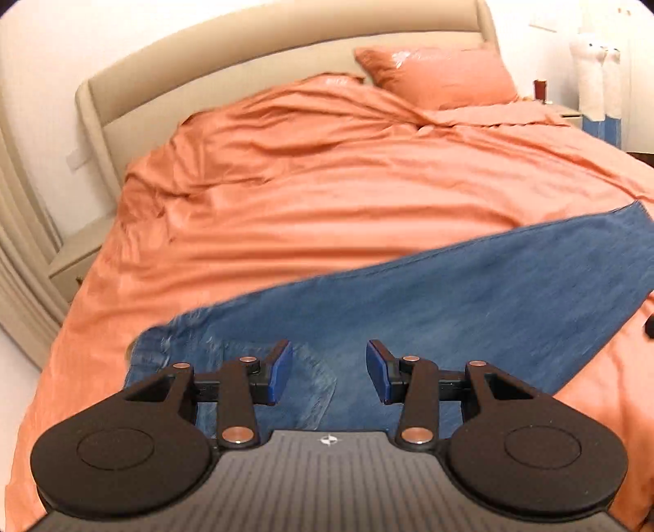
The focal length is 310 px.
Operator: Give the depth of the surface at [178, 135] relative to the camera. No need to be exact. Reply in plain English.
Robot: In camera coordinates, the surface at [178, 135] has a depth of 0.82 meters.
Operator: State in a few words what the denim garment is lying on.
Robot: On the bed's cover
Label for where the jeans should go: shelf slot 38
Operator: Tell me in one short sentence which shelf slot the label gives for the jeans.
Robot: The jeans should go in shelf slot 38.
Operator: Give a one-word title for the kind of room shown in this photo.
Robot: Bedroom
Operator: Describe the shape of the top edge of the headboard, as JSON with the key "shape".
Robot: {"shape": "curved"}
